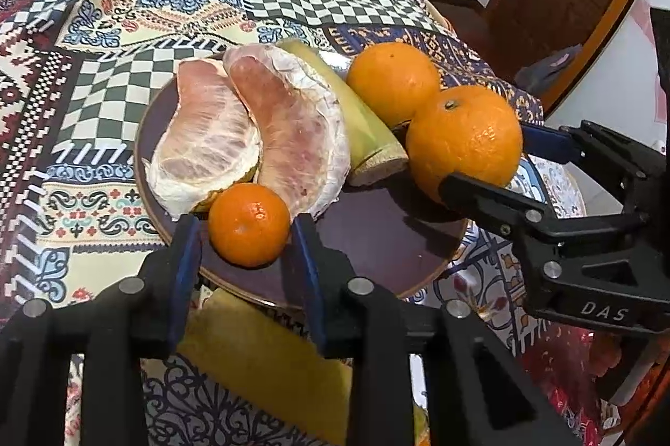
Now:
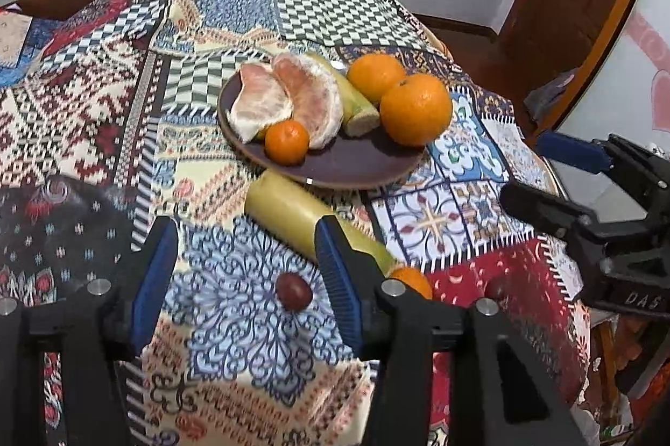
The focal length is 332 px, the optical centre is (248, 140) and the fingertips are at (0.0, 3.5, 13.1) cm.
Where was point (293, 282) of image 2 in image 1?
out of view
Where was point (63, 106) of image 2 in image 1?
out of view
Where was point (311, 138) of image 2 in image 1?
[294, 210]
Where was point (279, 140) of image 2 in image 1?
[234, 230]
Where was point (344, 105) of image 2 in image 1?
[351, 144]
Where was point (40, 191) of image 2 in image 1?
out of view
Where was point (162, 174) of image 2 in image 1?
[48, 276]
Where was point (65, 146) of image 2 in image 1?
out of view
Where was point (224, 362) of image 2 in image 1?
out of view
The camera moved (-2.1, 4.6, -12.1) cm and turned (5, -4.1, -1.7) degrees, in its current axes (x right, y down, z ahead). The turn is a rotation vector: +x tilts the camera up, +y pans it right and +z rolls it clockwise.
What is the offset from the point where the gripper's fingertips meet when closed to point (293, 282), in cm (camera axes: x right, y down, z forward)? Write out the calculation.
Same point in image 1: out of view, so can't triangulate
Estimated depth ~ 18.8 cm
Right of the camera ~ 2.8 cm
Down from the camera ~ 8.7 cm
Offset = (right, down, depth) - fingertips = (2.8, 8.7, 18.8) - (0.0, 3.5, 13.1) = (2.8, 5.2, 5.7) cm
Between the fingers? no
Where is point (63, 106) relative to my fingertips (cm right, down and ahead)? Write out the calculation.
Same point in image 1: out of view, so can't triangulate
Estimated depth ~ 26.9 cm
Right of the camera ~ -16.9 cm
Down from the camera ~ -3.1 cm
Offset = (right, down, depth) - fingertips = (-16.9, -3.1, 26.9) - (0.0, 3.5, 13.1) = (-16.9, -6.6, 13.8) cm
Between the fingers? no
